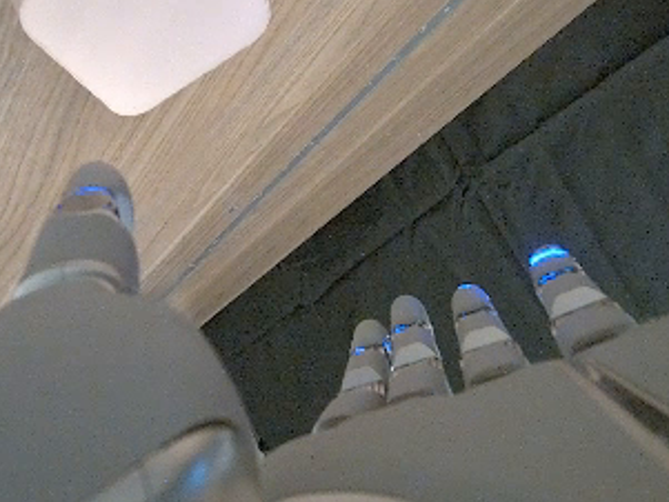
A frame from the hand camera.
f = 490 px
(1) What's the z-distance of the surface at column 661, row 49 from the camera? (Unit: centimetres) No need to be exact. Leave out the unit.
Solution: 69
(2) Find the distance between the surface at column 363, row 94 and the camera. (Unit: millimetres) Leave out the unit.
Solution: 520
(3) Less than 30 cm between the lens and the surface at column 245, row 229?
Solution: No.
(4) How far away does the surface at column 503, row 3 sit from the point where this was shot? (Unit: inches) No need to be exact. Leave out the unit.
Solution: 21
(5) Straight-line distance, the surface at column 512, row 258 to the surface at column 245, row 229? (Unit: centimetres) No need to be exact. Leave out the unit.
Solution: 43
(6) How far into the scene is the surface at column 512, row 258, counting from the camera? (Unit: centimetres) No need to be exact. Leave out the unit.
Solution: 81
